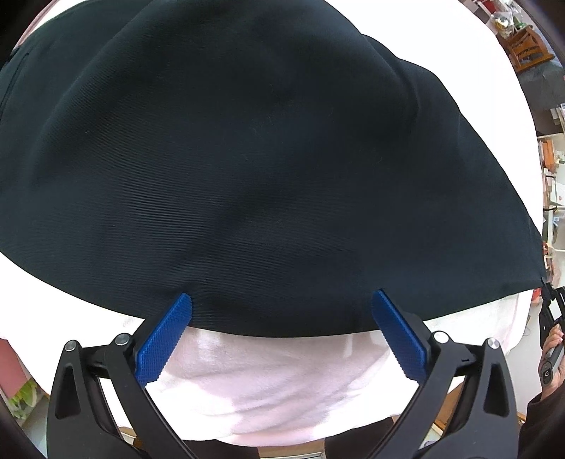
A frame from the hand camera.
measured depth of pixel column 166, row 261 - 0.109 m.
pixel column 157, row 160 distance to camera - 0.105 m.
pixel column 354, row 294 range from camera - 0.136 m.
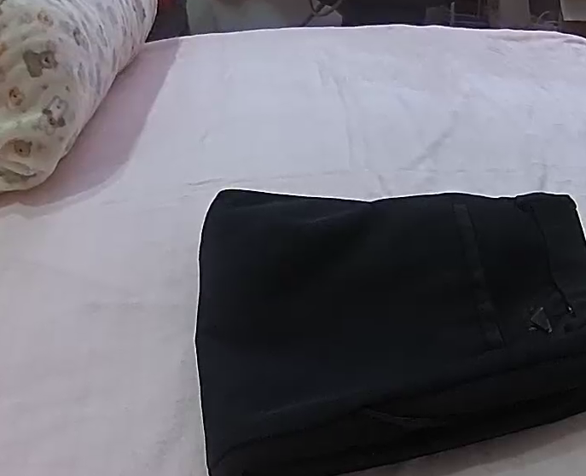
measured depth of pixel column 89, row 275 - 0.463 m.
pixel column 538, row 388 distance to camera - 0.289 m.
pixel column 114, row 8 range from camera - 0.765 m.
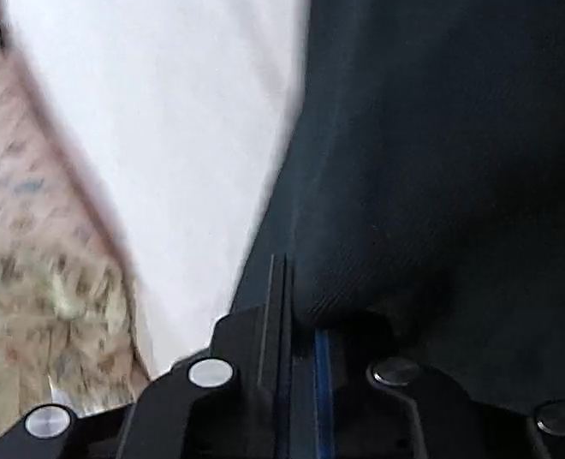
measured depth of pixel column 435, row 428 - 0.068 m.
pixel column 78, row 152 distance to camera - 0.690 m.
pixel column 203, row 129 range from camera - 0.295 m.
